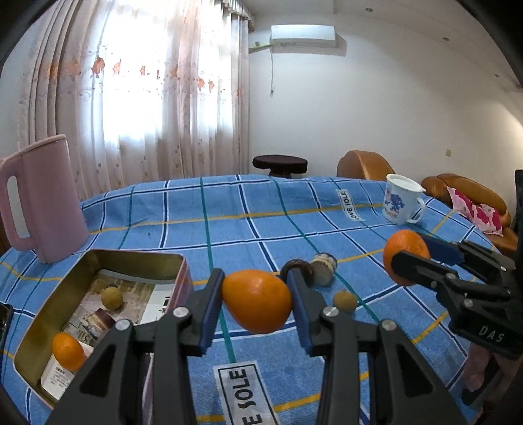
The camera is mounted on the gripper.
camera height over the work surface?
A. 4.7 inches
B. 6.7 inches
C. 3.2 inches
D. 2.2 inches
B

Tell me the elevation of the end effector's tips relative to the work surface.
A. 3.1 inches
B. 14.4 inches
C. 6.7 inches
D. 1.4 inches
A

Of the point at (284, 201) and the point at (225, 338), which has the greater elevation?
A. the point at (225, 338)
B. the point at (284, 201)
B

